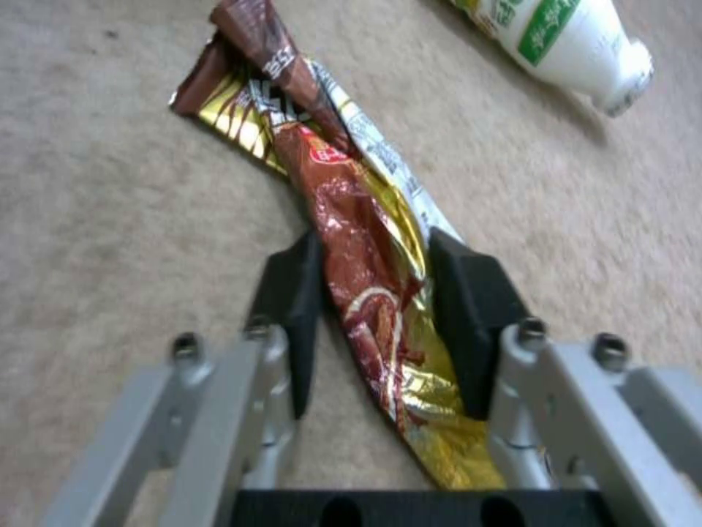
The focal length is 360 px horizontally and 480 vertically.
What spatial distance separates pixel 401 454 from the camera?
0.416 ft

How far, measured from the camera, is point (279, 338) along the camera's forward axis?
0.291 ft

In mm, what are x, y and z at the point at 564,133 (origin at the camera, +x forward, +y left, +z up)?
(237, -145, 68)

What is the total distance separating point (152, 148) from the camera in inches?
5.81

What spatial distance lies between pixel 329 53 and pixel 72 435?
0.17 m

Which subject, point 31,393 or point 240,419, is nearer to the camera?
point 240,419

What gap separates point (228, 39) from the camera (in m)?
0.14

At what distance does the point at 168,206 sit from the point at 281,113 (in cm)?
5.3

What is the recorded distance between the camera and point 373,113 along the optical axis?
18.9cm

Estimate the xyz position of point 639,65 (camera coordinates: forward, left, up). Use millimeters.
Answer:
(226, -188, 98)

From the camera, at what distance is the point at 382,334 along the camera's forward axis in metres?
0.13

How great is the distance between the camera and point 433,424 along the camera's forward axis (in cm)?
12.1

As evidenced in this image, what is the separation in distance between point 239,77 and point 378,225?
7.6 cm

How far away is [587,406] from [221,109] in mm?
147

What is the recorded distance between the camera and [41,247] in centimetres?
12.4

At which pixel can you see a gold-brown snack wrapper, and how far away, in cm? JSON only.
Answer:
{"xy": [359, 219], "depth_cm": 13.3}

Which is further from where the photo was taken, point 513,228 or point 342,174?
point 513,228

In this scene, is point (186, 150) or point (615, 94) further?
point (615, 94)
